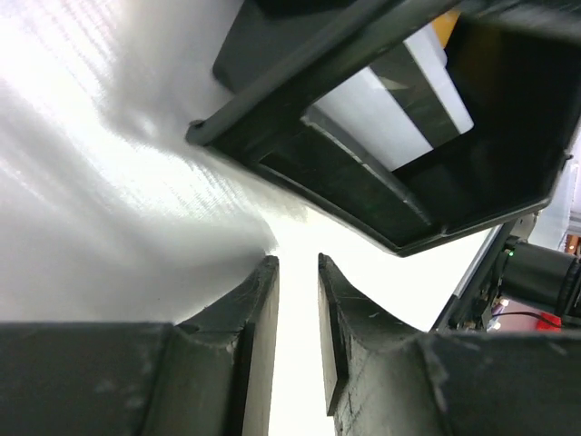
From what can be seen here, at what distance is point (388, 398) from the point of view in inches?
1.57

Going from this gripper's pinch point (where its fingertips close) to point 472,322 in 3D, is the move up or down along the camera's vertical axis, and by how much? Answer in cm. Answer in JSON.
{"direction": "down", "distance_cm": 8.6}

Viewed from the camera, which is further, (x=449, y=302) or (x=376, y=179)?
(x=449, y=302)

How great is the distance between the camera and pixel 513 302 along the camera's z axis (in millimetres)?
398

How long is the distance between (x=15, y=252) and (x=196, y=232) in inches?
1.95

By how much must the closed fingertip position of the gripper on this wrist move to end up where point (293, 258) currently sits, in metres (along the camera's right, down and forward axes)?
(-0.002, -0.001, 0.010)

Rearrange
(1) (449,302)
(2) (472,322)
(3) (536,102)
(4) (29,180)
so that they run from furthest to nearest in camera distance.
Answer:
(2) (472,322) → (1) (449,302) → (3) (536,102) → (4) (29,180)

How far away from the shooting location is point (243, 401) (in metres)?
0.063

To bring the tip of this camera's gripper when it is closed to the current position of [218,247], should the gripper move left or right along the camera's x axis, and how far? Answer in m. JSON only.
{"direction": "left", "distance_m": 0.029}

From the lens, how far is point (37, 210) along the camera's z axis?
3.46 inches

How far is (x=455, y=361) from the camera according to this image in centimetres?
3.2

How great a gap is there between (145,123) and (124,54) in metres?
0.018

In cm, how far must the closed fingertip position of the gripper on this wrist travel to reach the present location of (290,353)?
5.7

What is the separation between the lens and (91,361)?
0.032 metres

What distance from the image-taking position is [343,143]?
0.331 feet

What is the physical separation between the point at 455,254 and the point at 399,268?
0.097 meters

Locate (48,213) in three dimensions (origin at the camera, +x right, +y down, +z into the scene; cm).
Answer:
(-6.3, -0.1, 8.9)

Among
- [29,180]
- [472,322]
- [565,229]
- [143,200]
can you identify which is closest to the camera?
[29,180]

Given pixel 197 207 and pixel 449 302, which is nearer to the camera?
pixel 197 207

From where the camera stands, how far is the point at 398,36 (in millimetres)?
74

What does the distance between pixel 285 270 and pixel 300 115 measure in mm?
85

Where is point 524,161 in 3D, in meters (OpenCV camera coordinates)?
(0.085, -0.021, 0.130)

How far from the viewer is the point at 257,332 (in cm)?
7.1

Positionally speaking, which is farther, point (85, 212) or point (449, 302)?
point (449, 302)

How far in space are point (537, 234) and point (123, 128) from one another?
57.5 centimetres

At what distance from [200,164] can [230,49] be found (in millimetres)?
36

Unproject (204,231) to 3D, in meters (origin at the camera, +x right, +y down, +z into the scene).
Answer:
(-0.031, 0.004, 0.123)
